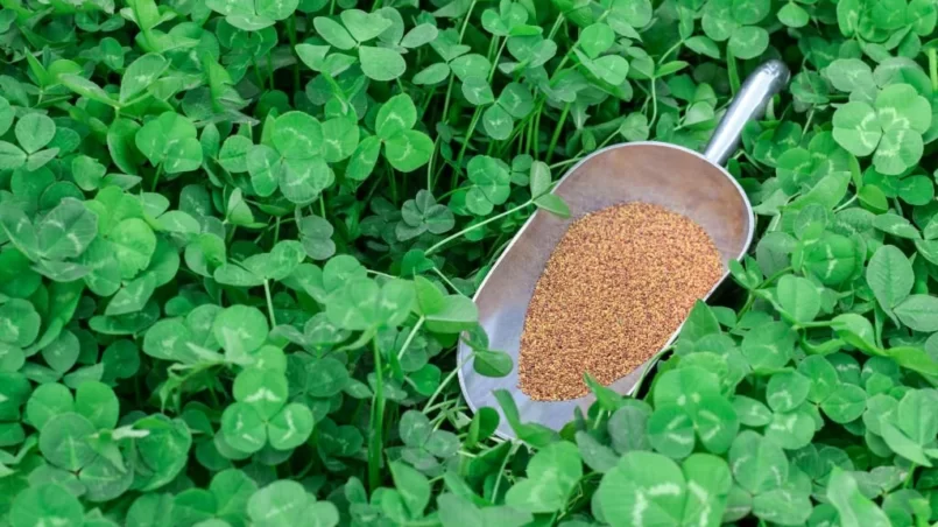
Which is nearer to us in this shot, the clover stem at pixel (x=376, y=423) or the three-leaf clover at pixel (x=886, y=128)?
clover stem
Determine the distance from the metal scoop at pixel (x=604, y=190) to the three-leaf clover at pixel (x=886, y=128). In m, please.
0.136
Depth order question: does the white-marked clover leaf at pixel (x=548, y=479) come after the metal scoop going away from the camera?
No
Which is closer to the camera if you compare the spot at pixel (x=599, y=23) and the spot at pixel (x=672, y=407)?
spot at pixel (x=672, y=407)
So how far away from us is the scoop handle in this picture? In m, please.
0.781
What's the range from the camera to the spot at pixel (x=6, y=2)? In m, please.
0.729
